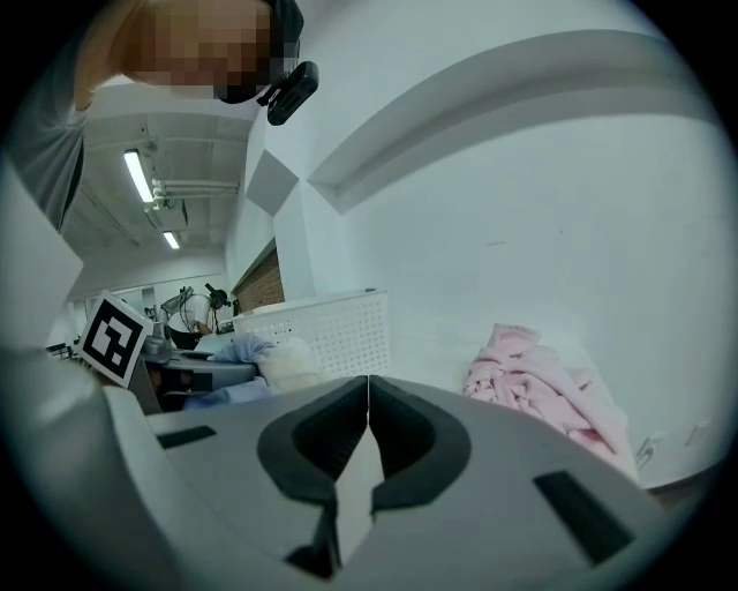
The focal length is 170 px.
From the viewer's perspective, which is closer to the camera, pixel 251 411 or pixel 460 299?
pixel 251 411

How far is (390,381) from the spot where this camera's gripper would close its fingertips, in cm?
2.3

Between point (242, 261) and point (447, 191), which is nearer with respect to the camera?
point (447, 191)

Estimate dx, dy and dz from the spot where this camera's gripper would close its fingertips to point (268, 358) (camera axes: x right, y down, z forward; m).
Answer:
(-0.107, 0.022, 0.072)

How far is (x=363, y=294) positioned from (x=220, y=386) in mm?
281

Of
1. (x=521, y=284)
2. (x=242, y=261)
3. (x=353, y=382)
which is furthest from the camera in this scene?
(x=242, y=261)

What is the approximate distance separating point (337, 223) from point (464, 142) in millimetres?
575

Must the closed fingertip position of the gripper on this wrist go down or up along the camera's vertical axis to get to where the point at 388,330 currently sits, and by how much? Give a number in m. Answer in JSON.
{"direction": "down", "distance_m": 0.034}

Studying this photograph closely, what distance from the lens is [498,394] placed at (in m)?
0.155

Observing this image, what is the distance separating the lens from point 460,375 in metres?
0.354

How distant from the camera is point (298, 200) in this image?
2.175 ft

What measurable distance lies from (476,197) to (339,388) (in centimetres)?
53.0

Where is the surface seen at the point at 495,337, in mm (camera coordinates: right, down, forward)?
(210, 73, 245)

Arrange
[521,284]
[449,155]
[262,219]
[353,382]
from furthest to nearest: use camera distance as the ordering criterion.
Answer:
[262,219], [449,155], [521,284], [353,382]

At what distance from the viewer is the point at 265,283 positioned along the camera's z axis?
184.0 centimetres

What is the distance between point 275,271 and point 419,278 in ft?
4.823

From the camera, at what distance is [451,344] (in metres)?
0.508

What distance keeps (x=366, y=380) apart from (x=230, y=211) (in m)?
4.171

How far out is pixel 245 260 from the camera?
1.958 meters

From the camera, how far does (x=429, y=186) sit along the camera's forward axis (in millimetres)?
472

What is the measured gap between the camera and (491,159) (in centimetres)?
33.5

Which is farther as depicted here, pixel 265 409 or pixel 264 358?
pixel 264 358

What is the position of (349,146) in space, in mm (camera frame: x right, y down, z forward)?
(-60, -504, 493)

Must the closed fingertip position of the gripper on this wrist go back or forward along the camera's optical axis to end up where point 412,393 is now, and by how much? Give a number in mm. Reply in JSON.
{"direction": "back", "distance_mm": 24}

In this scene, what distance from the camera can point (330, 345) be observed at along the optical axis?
1.137 ft

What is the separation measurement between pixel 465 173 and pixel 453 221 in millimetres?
140

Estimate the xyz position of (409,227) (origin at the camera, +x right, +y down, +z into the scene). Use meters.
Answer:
(0.139, -0.214, 0.546)
